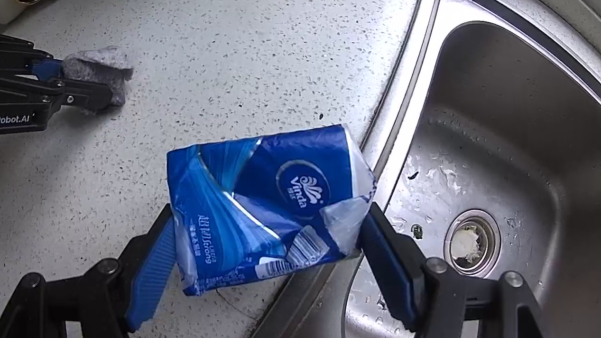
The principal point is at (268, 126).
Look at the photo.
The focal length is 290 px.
Question: Please state where the blue tissue pack is relative to the camera as three numbers (x, y, z) in inches, using axes x right, y down, z forward.
Answer: 0.0, 1.1, 4.0

